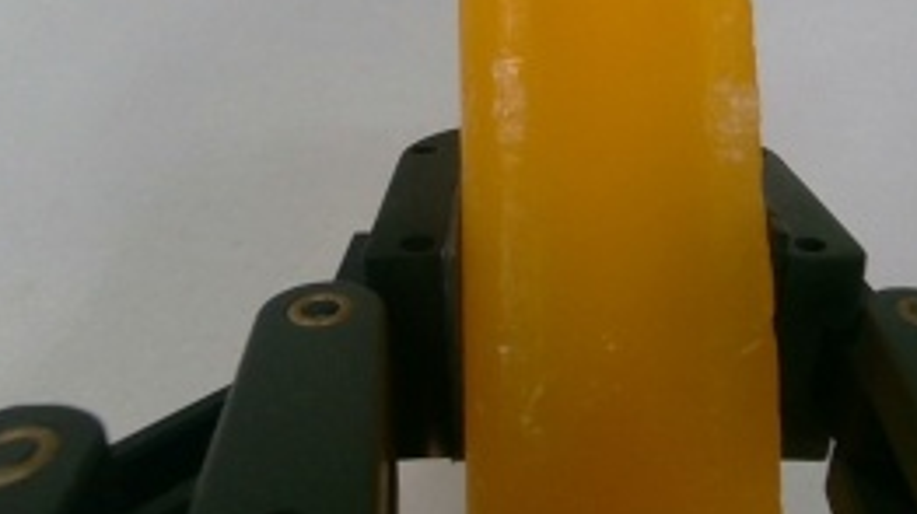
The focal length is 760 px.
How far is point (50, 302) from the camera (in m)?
0.171
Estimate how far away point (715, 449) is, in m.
0.077
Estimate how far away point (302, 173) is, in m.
0.179
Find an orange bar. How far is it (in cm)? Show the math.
Location: (607, 229)
Edge pixels: (463, 241), (768, 235)
Apparent span = √((768 − 463)² + (241 − 235)²) = 305 px
Actual span ≈ 3.3 cm
Distance from the camera = focal length × actual span ÷ apparent span = 760 × 3.3 ÷ 305 = 8.2 cm
